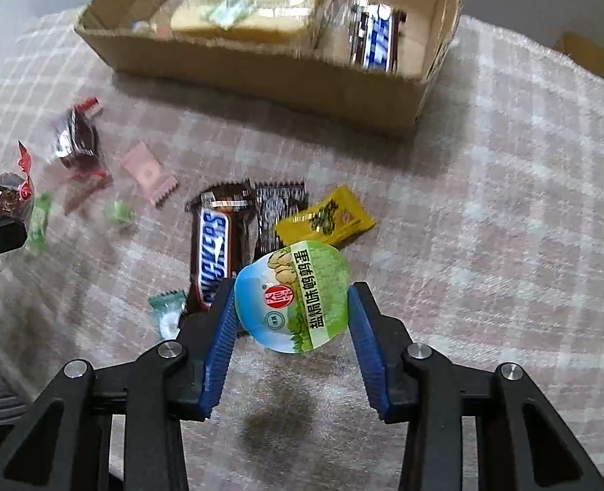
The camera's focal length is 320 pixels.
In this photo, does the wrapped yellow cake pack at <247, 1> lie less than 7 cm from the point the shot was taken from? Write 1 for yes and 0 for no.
0
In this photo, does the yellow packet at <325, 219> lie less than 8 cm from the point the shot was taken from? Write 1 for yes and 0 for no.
0
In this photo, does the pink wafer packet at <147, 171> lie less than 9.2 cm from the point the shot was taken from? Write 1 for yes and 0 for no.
0
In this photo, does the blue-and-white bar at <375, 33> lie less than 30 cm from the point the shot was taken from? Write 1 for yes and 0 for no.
1
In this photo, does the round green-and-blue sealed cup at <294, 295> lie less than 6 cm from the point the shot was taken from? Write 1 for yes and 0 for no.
0
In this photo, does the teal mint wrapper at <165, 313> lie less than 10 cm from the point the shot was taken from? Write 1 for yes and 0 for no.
0
